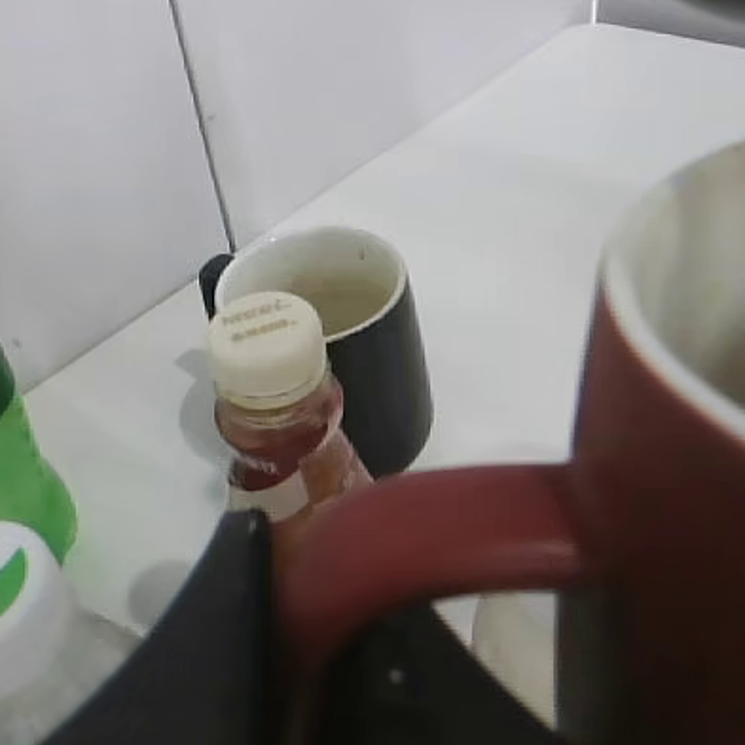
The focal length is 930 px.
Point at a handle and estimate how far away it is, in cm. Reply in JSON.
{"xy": [429, 526], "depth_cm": 8.3}
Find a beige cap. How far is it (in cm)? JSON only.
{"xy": [270, 349], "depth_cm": 24.6}
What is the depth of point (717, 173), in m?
0.10
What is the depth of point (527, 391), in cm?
43.5
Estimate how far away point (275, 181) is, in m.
0.57
